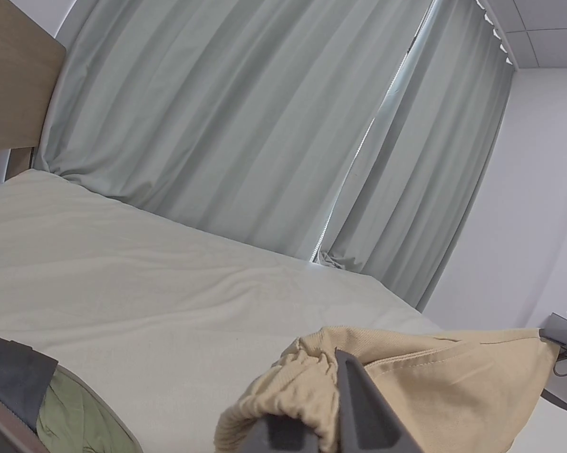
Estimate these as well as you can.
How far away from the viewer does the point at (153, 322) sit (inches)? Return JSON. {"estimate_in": 16.9}
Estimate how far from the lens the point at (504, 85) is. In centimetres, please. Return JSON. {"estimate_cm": 158.4}
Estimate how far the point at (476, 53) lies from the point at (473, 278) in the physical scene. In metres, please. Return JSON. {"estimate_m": 1.913}
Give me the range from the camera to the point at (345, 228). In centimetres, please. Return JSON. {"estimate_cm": 146.4}
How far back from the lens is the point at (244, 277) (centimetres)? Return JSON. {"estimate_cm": 82.1}
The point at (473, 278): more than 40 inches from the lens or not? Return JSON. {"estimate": true}
